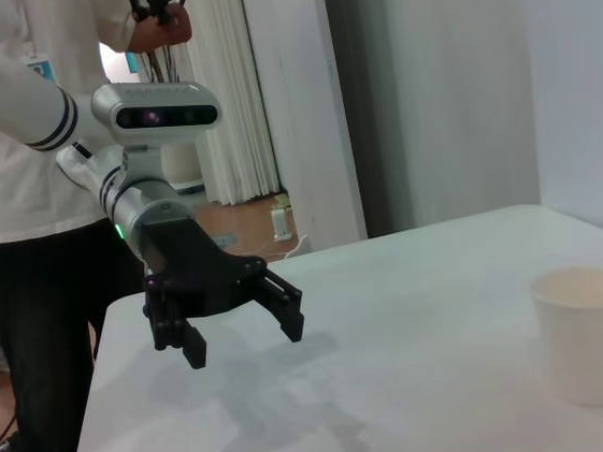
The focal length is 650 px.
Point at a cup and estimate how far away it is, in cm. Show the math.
Pixel: (588, 332)
Edges: (585, 267), (585, 405)
Apparent size = 405 - 267 = 138 px
Physical size: about 10.1 cm
Distance = focal length * physical size / apparent size = 650 * 10.1 / 138 = 47.6 cm
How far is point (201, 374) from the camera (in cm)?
60.6
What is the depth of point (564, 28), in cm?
80.8
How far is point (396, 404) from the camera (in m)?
0.51
